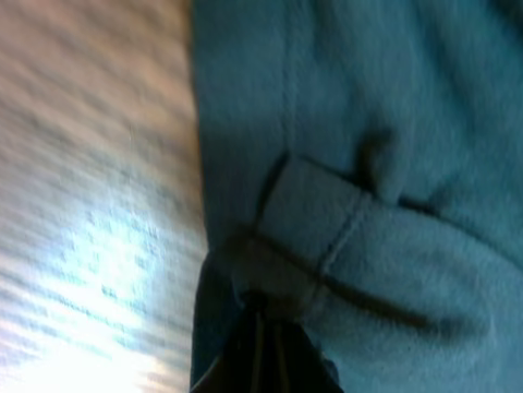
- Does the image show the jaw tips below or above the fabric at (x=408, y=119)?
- below
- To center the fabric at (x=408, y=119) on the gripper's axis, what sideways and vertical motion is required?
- right 0.036 m, up 0.050 m
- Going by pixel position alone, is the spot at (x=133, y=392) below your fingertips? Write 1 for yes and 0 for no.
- 1
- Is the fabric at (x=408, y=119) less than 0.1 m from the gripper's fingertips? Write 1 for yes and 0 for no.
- 1
